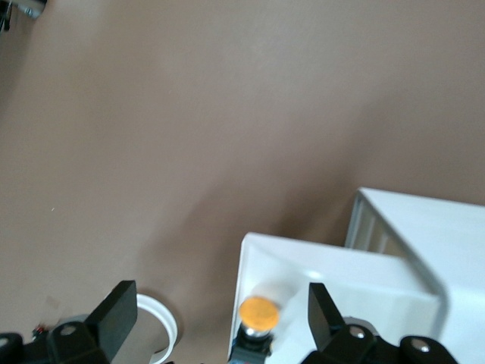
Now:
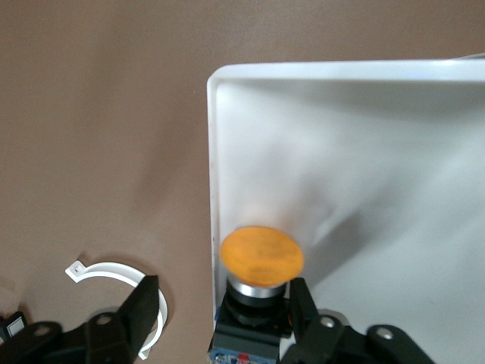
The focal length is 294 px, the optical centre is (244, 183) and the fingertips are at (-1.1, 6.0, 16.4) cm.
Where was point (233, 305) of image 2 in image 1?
[243, 338]
